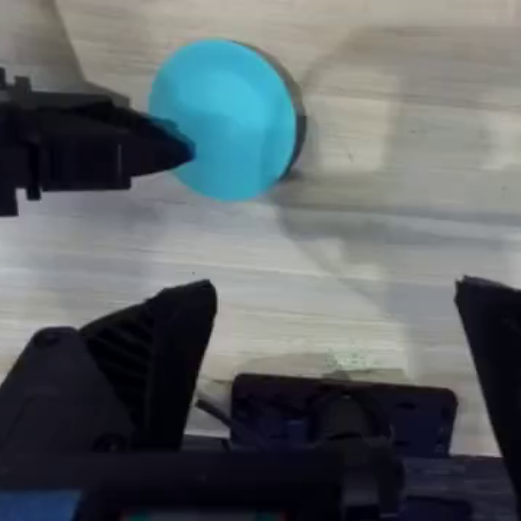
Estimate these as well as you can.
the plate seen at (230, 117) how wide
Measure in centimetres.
9.1 centimetres

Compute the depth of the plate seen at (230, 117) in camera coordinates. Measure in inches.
15.4 inches

